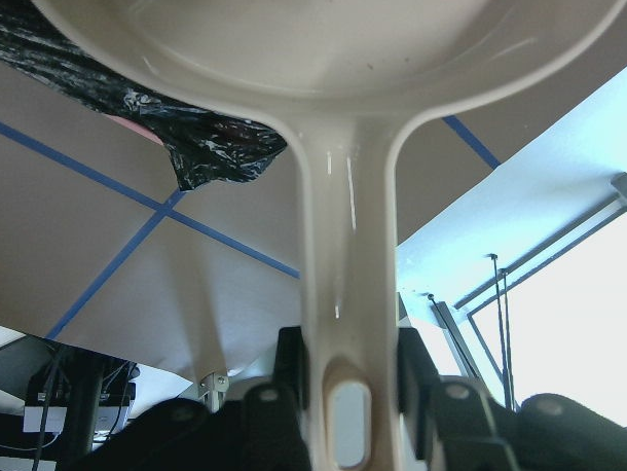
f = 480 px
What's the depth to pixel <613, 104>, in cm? 153.4
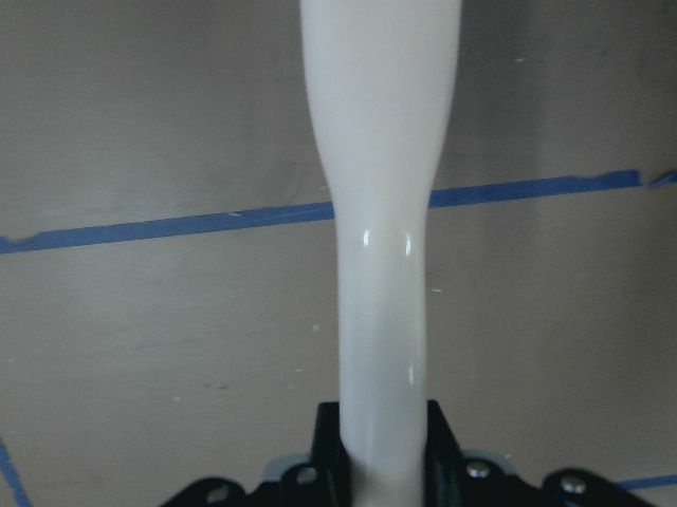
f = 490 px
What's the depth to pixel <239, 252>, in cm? 27.2
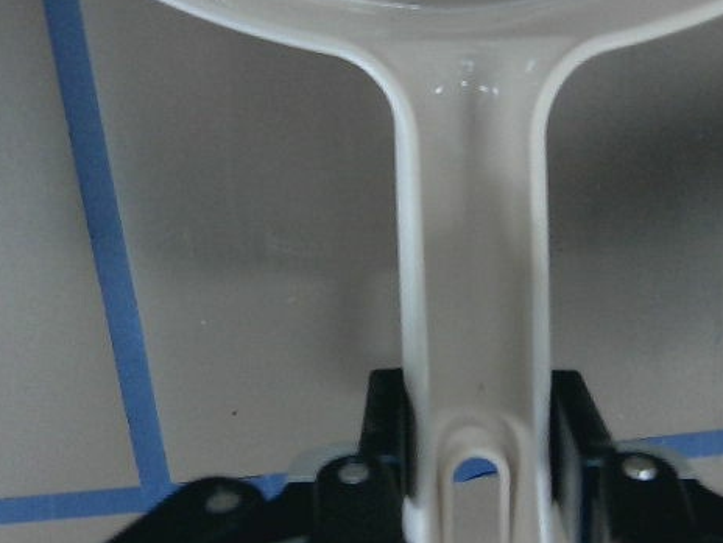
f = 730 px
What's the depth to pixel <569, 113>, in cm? 21.2
